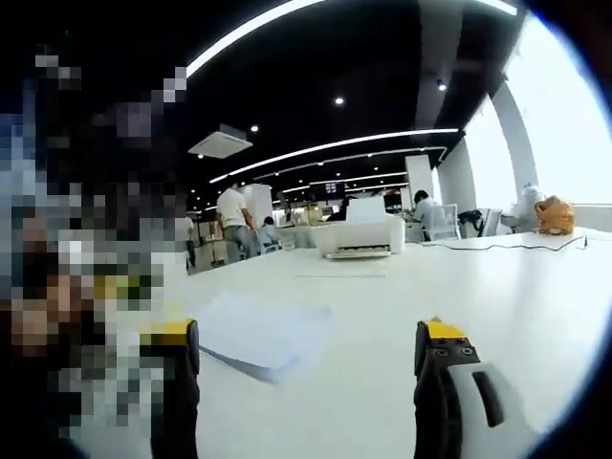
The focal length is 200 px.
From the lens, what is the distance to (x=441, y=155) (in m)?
4.752

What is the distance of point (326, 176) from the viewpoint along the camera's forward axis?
233.90 inches

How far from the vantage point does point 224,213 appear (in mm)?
2797

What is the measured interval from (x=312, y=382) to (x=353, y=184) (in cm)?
594.5

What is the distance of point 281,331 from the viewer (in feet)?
0.986

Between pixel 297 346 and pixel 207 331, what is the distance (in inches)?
6.79

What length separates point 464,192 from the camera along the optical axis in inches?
148.38

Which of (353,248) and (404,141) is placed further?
(404,141)

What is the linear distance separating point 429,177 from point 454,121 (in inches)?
79.81

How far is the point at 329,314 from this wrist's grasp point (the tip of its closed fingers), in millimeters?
246

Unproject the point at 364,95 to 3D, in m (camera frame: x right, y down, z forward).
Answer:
(0.927, -2.203, 2.580)

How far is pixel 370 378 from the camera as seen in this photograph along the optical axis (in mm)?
167

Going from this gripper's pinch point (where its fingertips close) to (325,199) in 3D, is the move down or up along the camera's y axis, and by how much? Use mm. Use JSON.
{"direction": "up", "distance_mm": 625}

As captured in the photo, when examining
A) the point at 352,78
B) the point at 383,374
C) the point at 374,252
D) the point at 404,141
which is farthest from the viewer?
the point at 404,141

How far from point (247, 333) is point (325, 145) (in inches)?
173.21

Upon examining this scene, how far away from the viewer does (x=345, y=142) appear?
3953 mm

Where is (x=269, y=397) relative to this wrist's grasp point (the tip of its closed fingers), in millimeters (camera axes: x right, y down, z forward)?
(-50, 114, 25)

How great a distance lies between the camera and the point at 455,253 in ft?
2.021

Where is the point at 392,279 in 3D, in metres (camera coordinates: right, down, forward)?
(0.226, 0.125, 0.488)

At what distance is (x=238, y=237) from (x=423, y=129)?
13.478 ft

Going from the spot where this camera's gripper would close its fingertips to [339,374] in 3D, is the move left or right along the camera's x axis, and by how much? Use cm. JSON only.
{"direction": "right", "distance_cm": 2.6}

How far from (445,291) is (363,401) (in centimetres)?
31.7

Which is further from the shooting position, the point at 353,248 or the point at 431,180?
the point at 431,180

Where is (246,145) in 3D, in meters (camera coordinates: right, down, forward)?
(-1.114, -1.591, 3.333)

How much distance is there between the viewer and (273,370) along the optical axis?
0.655 feet

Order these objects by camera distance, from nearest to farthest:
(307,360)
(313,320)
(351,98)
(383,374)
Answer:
(383,374) → (307,360) → (313,320) → (351,98)

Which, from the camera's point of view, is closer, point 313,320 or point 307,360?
point 307,360
